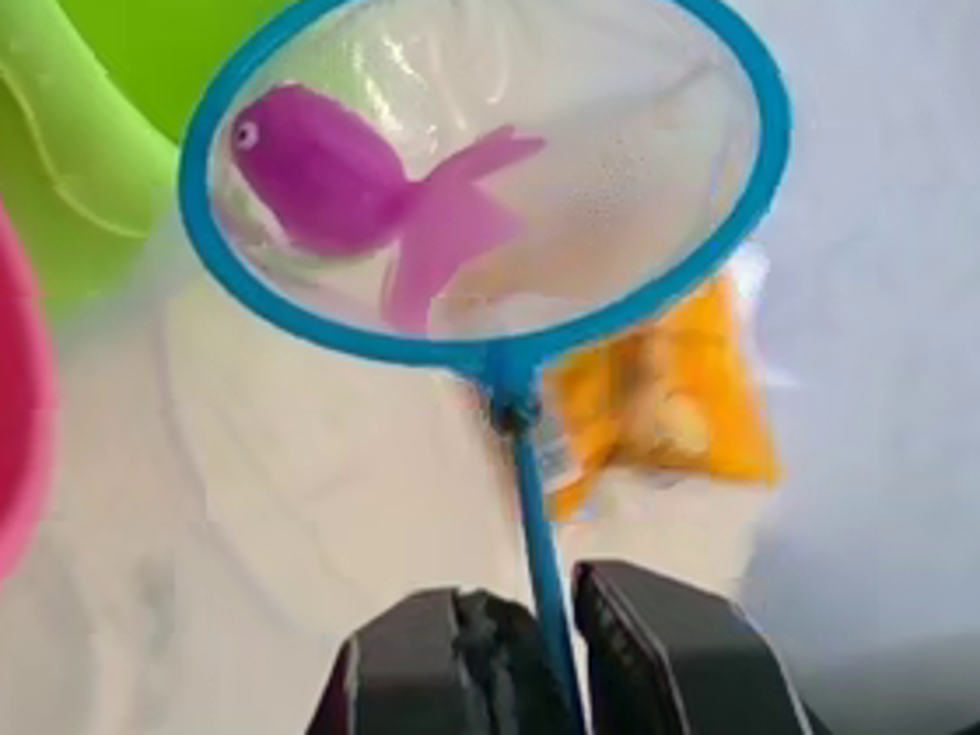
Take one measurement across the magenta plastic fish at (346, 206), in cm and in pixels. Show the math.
Real size ≈ 3.5 cm
Edge pixels: (253, 187), (507, 239)
Apparent size = √((507 - 253)² + (239 - 187)²) = 259 px
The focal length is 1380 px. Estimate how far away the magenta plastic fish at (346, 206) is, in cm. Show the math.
Depth = focal length · real size / apparent size = 1380 · 3.5 / 259 = 18.6 cm
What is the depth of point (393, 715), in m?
0.072
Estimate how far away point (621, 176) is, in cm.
17.0
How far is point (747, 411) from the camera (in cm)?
58.7
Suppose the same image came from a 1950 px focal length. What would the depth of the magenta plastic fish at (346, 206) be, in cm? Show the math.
Depth = focal length · real size / apparent size = 1950 · 3.5 / 259 = 26.4 cm
